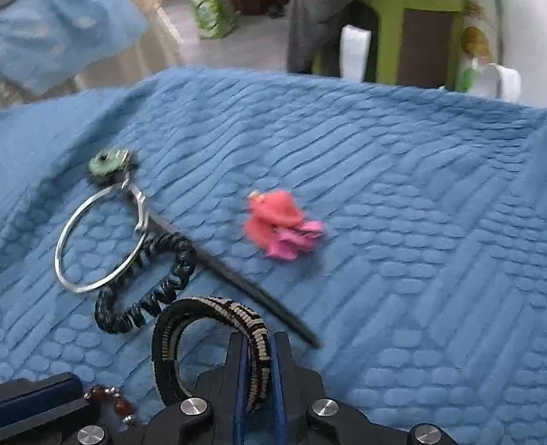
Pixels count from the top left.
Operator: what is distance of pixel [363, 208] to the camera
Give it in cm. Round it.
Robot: Depth: 17cm.
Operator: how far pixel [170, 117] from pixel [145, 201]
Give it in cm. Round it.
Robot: ~9cm
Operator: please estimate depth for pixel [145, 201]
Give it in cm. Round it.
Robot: Approximately 16cm.
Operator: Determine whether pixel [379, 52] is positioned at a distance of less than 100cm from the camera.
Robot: Yes.
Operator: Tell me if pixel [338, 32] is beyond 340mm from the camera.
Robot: Yes.
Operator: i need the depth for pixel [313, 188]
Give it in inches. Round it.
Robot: Pixel [313, 188] sits about 7in away.
